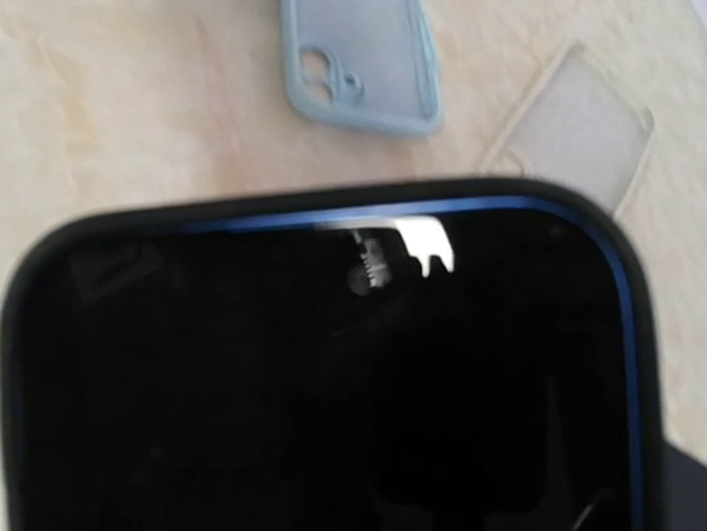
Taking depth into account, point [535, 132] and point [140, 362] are 32 cm apart.
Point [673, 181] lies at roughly 41 cm from the camera.
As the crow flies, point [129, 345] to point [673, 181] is 40 cm.
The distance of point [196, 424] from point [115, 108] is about 22 cm.
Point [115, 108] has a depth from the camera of 27 cm.
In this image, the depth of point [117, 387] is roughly 8 cm.
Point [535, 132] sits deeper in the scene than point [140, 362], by 29 cm.
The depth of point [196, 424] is 7 cm.
